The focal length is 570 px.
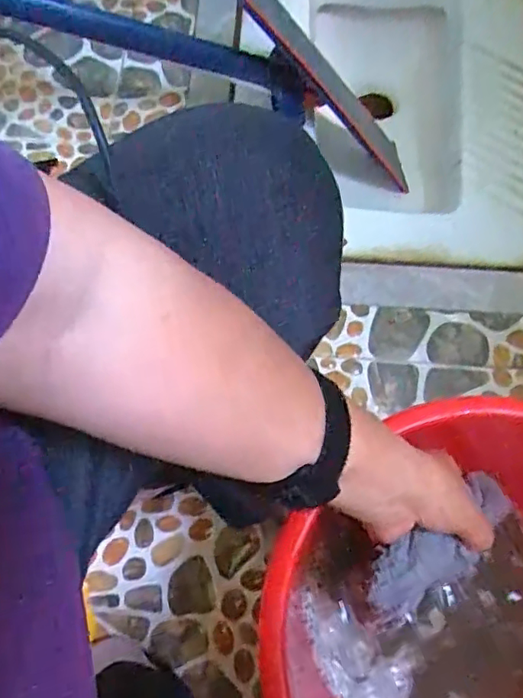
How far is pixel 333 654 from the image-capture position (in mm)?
545

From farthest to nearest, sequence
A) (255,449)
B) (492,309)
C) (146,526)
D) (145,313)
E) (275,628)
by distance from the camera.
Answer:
(492,309), (146,526), (275,628), (255,449), (145,313)

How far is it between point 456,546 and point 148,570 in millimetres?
385

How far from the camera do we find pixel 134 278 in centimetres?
22.7

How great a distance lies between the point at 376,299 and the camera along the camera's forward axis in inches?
29.26

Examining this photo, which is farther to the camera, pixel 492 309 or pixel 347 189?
pixel 347 189

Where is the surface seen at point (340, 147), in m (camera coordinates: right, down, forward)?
(0.139, -0.355, 0.985)

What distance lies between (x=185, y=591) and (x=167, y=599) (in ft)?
0.071

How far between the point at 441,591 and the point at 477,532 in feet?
0.685

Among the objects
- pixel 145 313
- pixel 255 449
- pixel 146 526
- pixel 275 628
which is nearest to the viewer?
pixel 145 313

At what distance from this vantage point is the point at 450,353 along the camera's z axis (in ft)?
2.368

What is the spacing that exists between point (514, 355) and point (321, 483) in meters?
0.504

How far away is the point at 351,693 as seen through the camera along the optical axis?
53.6 cm

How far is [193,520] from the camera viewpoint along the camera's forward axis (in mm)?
672

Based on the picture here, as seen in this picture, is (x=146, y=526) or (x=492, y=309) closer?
(x=146, y=526)

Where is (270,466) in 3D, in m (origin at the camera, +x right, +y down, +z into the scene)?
(0.005, 0.059, 0.291)

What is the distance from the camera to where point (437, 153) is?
0.909 m

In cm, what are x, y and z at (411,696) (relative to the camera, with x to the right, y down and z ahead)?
(13.8, 31.7, 53.7)

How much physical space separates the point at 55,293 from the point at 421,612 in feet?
1.618

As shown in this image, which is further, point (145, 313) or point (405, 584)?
point (405, 584)

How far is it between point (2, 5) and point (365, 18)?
630mm

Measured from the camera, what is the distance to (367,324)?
737mm

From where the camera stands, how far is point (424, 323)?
733 mm
